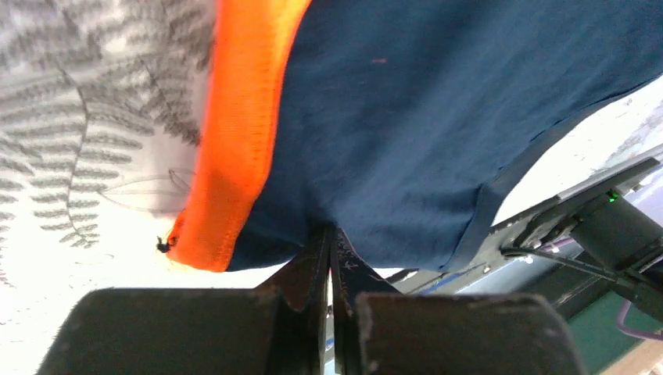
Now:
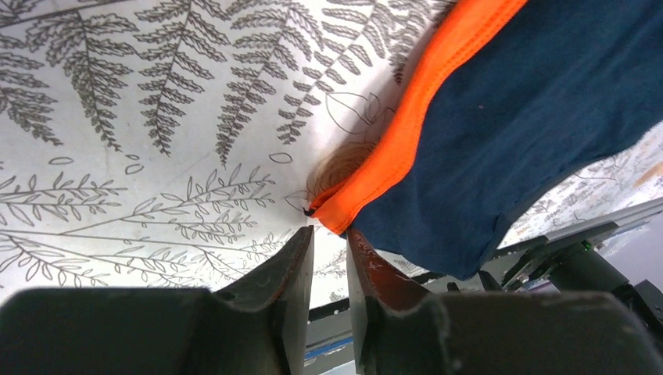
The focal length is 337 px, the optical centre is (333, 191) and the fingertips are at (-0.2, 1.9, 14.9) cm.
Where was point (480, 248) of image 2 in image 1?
[456, 230]
